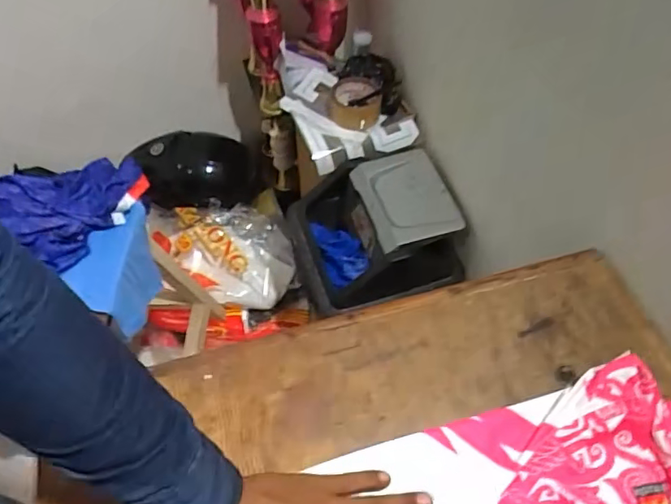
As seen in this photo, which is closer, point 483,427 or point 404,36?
point 483,427

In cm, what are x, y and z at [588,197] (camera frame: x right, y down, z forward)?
(46.8, -10.0, 100.4)

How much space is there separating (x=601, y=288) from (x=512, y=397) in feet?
0.513

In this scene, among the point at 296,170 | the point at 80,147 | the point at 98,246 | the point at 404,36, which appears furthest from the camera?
the point at 80,147

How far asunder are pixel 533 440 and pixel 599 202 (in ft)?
2.155

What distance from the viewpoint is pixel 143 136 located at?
1681 millimetres

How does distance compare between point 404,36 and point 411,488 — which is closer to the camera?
point 411,488

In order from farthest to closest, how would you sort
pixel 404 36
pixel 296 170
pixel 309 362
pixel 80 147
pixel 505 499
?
pixel 80 147 → pixel 296 170 → pixel 404 36 → pixel 309 362 → pixel 505 499

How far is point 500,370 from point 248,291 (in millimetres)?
950

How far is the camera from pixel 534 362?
1.754 feet

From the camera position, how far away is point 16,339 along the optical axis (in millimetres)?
292

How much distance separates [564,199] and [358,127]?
0.412 metres

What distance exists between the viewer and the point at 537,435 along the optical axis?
48.9cm

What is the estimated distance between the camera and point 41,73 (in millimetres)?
1529

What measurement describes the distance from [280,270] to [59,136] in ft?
2.771

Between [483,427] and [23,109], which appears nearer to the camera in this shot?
[483,427]

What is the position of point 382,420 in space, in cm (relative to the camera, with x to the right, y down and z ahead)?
(4.4, 15.9, 51.3)

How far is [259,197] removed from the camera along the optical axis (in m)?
1.546

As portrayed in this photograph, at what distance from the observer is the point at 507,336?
549 millimetres

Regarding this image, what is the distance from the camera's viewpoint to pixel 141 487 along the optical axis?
0.355 metres

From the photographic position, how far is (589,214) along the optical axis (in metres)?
1.022

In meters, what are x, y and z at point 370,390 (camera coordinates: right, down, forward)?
(0.033, 0.134, 0.526)

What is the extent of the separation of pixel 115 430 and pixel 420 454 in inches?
10.48
